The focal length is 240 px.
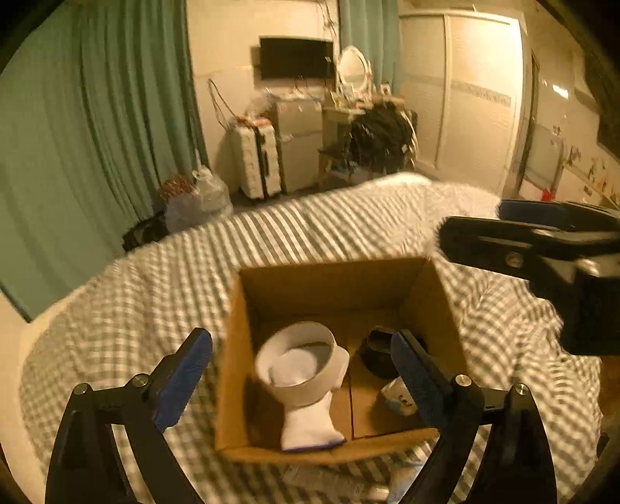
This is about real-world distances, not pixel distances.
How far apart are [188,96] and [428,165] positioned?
8.477 ft

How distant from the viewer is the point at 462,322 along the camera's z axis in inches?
10.84

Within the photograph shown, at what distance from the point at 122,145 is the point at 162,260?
1856 millimetres

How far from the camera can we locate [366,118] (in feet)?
3.824

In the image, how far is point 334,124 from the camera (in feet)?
5.990

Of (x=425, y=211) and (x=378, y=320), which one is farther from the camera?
(x=425, y=211)

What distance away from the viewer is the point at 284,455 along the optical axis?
14.6 centimetres

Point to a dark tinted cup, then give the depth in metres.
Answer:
(377,354), 0.247 metres

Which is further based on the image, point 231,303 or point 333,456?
point 231,303

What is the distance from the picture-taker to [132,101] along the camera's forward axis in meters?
1.190

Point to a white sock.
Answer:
(310, 425)

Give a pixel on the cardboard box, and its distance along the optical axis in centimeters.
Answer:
(433, 287), 23.2 centimeters

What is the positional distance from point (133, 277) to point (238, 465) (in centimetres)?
31.9

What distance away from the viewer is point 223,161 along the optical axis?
189.5 cm

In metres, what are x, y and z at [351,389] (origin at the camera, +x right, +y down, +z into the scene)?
(0.059, 0.146, 0.251)

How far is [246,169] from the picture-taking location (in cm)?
164.8

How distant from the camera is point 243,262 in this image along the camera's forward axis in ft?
1.215

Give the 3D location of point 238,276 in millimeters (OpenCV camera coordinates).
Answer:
(-64, 12, 242)

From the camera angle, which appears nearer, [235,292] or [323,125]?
[235,292]

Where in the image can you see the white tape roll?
(299, 360)

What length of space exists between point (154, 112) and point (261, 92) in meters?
0.935
